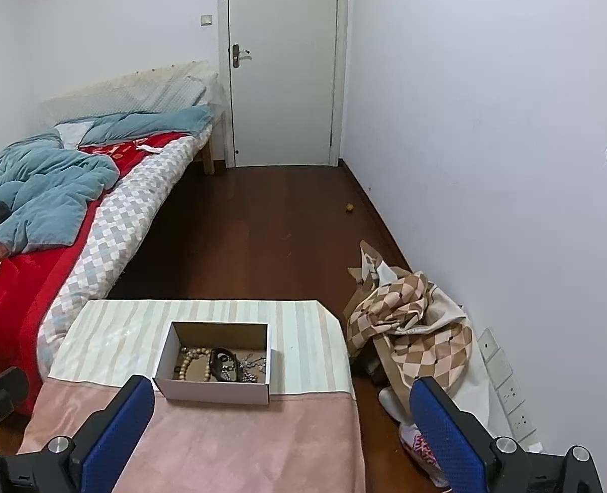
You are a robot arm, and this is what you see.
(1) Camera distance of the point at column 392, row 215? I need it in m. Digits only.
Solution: 1.56
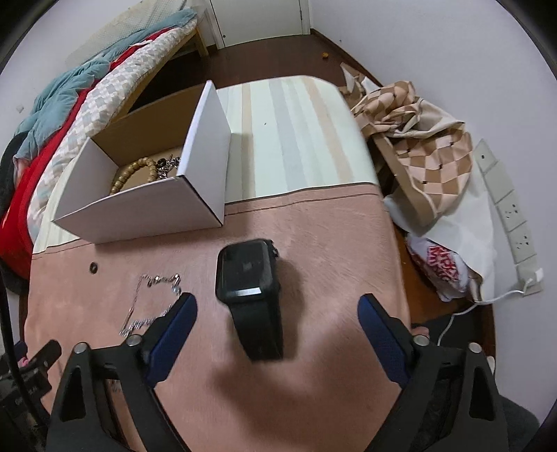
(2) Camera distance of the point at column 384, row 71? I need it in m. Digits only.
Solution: 0.71
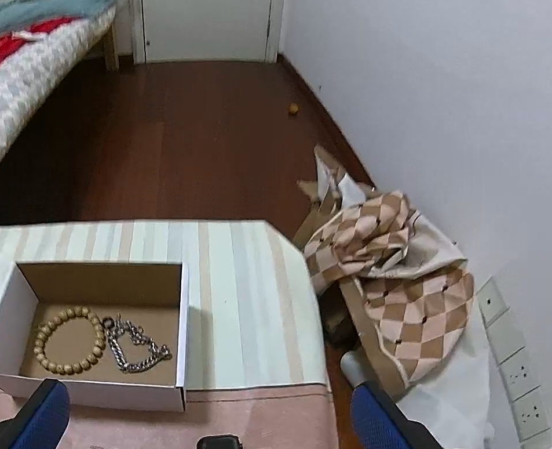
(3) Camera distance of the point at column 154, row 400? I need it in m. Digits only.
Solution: 0.25
